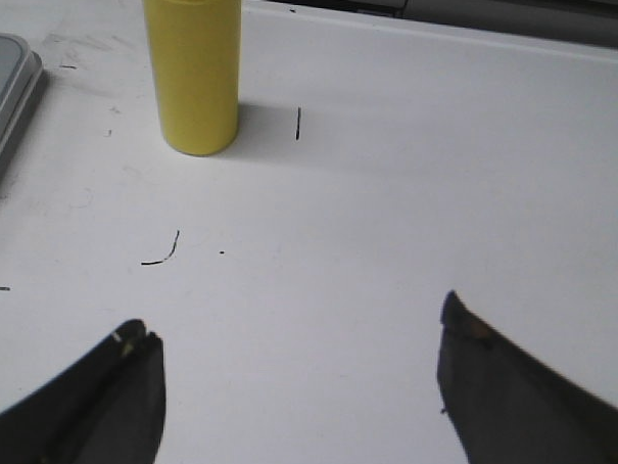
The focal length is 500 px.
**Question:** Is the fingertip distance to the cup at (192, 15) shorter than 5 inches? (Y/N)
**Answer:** N.

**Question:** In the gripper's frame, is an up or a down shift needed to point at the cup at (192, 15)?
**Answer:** Up.

